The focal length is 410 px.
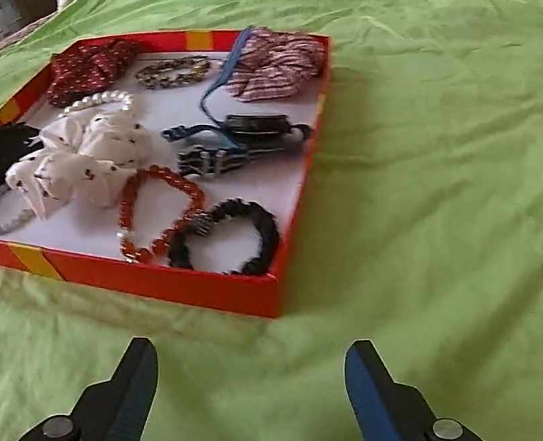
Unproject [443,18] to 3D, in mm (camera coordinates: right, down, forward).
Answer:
(204, -238, 411)

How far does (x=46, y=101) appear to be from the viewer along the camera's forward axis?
0.34m

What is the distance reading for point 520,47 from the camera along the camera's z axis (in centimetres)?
36.9

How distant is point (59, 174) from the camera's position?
18.9 centimetres

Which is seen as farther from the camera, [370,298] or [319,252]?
[319,252]

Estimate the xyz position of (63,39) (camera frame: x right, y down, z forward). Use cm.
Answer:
(-29.2, -26.3, 49.1)

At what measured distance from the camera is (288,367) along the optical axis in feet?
0.52

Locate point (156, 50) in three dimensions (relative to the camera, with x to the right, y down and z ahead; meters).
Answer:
(-0.112, -0.170, 0.372)

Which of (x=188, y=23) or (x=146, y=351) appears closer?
(x=146, y=351)

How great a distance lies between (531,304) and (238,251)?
150 millimetres

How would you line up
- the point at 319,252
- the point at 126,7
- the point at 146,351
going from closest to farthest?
the point at 146,351, the point at 319,252, the point at 126,7

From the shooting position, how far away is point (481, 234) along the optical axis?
0.20 meters

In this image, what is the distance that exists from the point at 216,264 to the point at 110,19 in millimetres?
490

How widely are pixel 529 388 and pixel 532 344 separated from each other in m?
0.02

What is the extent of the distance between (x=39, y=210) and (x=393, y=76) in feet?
0.96

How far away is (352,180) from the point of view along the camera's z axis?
24.2 cm

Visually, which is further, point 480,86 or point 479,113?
point 480,86

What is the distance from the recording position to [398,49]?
368 millimetres

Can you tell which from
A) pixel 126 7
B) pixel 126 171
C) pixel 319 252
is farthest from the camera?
pixel 126 7

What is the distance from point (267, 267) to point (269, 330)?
0.03 m

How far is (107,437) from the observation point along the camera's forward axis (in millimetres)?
71

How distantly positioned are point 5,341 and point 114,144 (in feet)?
0.42

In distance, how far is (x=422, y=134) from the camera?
268mm
